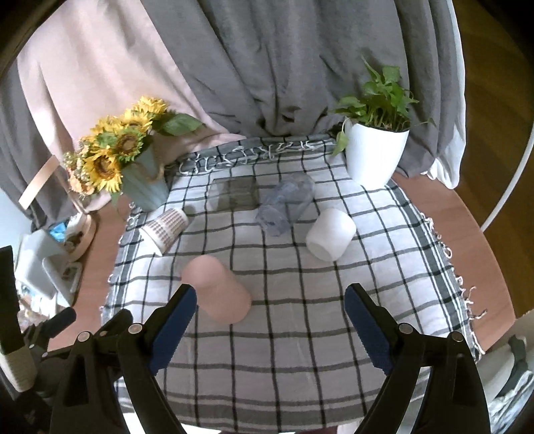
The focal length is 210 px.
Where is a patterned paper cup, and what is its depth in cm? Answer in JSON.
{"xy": [165, 230], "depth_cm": 36.0}
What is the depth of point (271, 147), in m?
0.511
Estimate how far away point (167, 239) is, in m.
0.363
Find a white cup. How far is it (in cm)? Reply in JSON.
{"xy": [330, 238], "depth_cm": 29.2}
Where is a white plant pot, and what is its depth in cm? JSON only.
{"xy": [373, 153], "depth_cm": 34.1}
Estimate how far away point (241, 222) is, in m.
0.407
